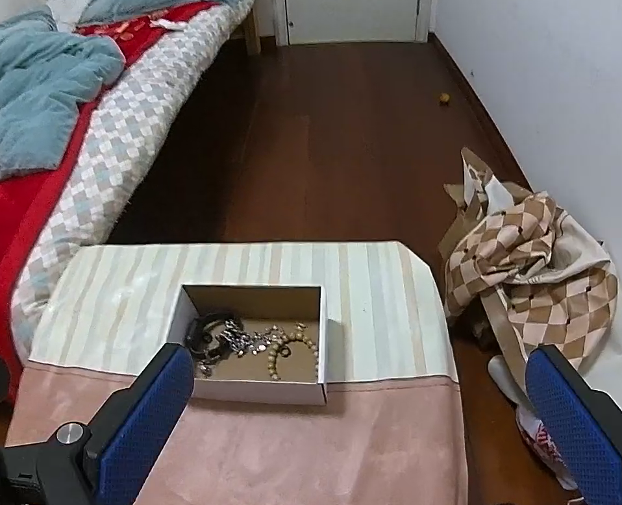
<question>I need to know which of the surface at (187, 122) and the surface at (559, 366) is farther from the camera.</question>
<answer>surface at (187, 122)</answer>
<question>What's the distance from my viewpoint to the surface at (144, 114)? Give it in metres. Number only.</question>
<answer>0.89</answer>
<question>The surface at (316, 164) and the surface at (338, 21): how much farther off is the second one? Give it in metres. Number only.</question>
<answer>0.69</answer>
